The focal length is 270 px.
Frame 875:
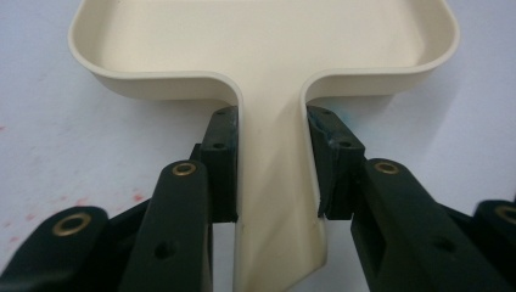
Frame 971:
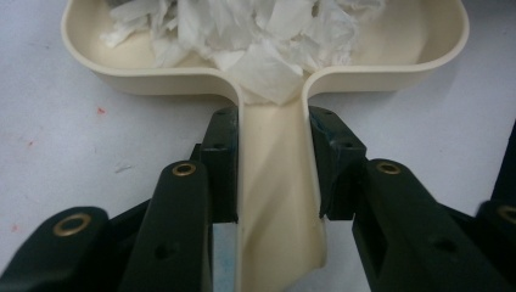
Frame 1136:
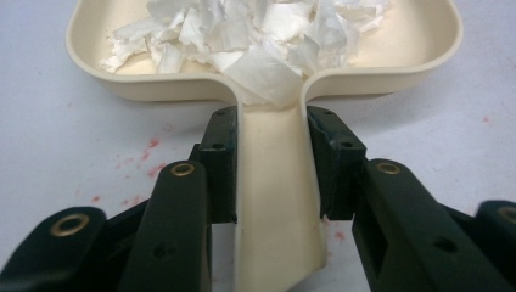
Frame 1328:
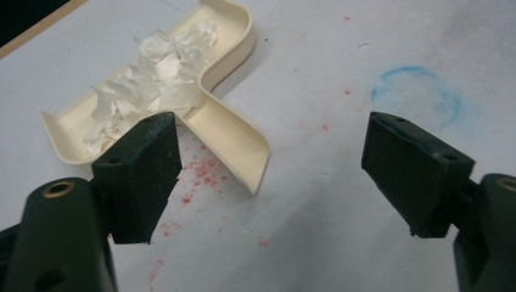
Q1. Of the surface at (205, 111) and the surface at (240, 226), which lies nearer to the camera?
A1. The surface at (240, 226).

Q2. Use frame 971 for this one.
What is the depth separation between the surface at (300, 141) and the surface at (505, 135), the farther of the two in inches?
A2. 1.4 in.

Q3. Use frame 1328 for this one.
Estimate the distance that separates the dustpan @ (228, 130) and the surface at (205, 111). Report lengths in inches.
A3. 1.0 in.

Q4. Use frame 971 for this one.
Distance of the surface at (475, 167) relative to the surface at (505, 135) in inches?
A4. 1.0 in.

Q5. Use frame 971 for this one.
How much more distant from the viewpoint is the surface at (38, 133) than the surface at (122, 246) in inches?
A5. 2.4 in.

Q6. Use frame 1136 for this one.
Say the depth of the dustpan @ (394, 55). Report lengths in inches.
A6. 4.9 in.

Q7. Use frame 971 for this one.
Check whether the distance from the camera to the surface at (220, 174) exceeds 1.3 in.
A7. Yes.

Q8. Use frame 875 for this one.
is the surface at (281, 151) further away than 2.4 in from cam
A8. Yes.

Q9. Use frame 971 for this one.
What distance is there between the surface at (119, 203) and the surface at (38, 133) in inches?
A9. 2.1 in.

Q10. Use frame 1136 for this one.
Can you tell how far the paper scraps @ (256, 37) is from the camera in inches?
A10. 4.1 in.

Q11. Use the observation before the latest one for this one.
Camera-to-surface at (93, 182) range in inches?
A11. 4.7 in.

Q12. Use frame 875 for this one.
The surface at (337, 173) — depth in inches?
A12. 3.0 in.

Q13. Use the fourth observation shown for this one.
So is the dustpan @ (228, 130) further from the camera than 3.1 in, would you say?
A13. Yes.

